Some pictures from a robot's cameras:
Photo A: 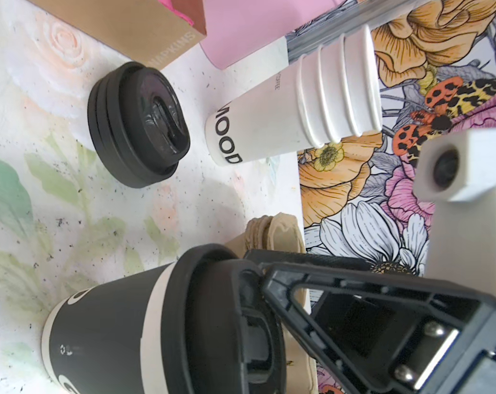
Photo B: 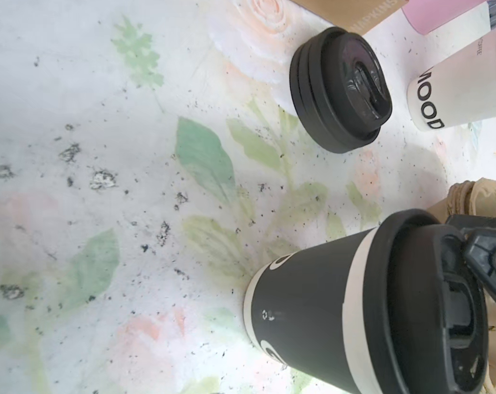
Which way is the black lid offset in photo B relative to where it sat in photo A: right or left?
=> right
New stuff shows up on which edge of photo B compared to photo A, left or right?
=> left
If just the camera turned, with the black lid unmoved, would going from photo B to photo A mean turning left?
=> no
